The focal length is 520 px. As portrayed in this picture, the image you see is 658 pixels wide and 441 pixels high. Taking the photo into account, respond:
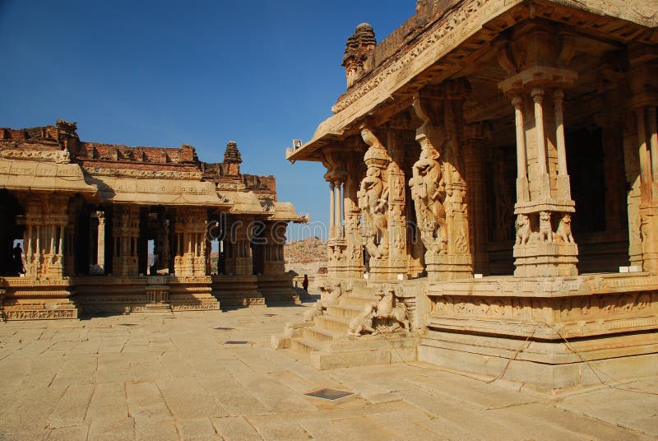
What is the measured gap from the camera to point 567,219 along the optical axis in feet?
20.2

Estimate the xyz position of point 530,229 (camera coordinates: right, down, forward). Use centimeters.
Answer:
(241, 10, 624)

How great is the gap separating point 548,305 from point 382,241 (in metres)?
4.05

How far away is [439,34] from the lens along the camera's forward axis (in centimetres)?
789

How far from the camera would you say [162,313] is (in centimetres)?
1659

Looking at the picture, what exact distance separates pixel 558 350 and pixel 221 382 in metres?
3.90

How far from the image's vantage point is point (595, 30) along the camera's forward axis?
6375mm

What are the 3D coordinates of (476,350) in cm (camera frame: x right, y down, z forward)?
(186, 164, 655)

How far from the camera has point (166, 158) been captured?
2638cm

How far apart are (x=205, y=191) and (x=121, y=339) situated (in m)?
8.80

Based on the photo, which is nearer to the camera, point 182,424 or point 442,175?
point 182,424

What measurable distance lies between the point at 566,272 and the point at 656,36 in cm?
339

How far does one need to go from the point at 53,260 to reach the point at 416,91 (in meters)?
11.8

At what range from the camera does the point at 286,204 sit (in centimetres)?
2555

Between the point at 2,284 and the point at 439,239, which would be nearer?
the point at 439,239

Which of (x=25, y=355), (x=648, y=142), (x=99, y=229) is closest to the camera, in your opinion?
(x=648, y=142)

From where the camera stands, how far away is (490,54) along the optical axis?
7.21 m

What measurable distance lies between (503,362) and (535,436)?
6.14 ft

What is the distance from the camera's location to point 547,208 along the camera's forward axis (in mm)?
6031

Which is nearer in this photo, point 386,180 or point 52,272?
point 386,180

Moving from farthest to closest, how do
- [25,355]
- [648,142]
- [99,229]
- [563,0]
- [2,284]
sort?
[99,229] → [2,284] → [25,355] → [648,142] → [563,0]

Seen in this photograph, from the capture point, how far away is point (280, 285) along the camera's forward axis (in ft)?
79.0

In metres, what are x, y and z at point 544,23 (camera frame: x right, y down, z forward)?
(2.57, -2.35, 6.22)
